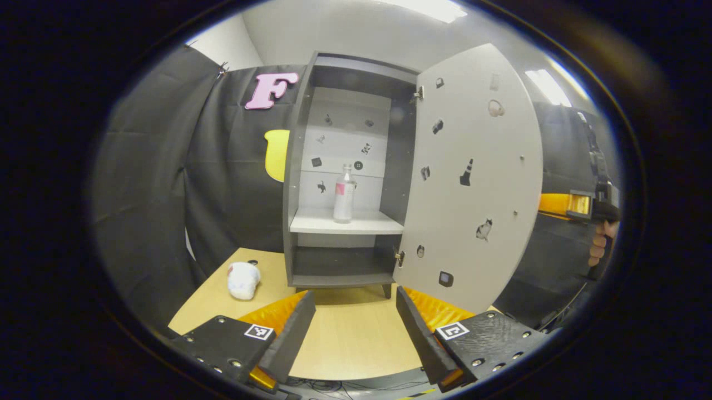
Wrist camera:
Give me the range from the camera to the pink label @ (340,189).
Somewhere near 21.4 in.
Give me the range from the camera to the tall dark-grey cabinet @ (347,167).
Somewhere near 21.8 in.
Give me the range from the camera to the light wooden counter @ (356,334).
Somewhere near 16.4 in.
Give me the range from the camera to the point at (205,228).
Somewhere near 30.1 in.
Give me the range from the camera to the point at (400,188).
Somewhere near 23.9 in.
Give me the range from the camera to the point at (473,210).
Somewhere near 11.0 in.
